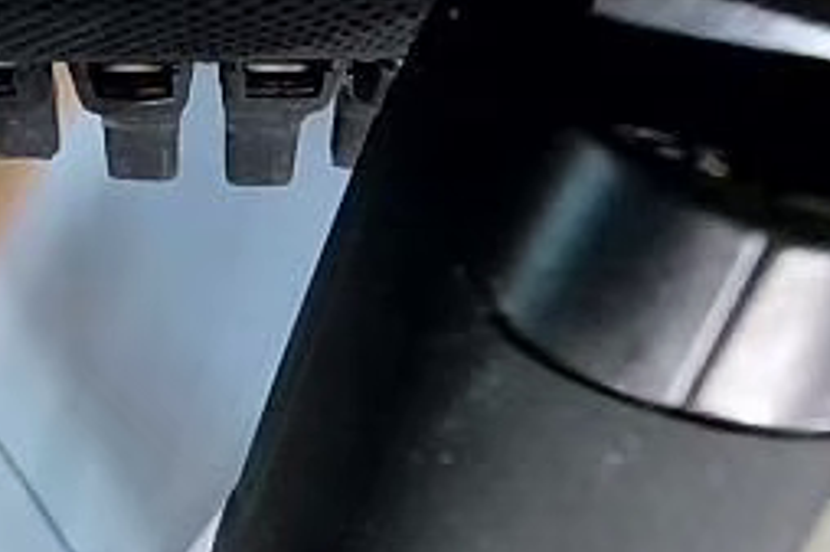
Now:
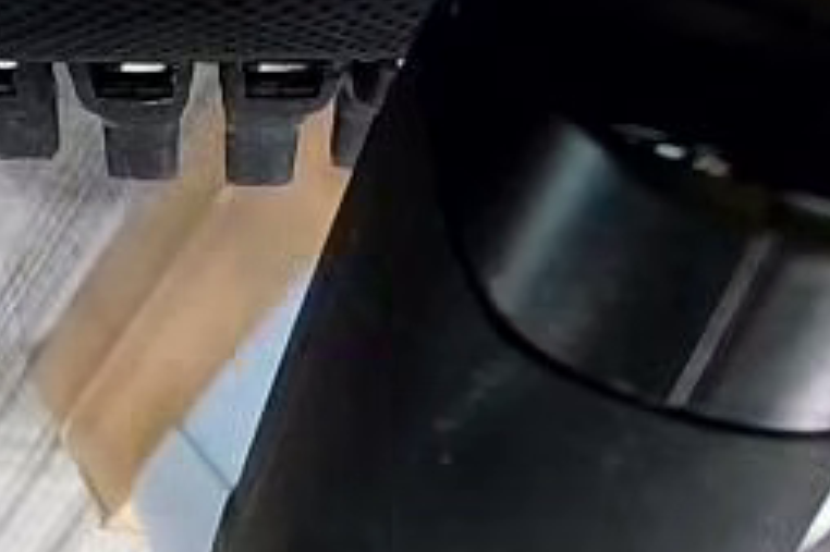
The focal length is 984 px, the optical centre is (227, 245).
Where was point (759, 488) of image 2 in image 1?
on the gripper
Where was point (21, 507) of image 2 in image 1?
out of view
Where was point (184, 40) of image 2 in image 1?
on the gripper
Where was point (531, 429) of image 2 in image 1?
on the gripper
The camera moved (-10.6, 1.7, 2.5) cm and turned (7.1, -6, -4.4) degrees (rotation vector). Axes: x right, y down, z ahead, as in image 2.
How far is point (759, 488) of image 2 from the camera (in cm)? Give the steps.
Same point in image 1: it moves with the camera, so can't triangulate
Depth ≈ 5.4 cm
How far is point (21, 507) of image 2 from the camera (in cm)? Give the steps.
Same point in image 1: out of view, so can't triangulate
Depth ≈ 80.6 cm
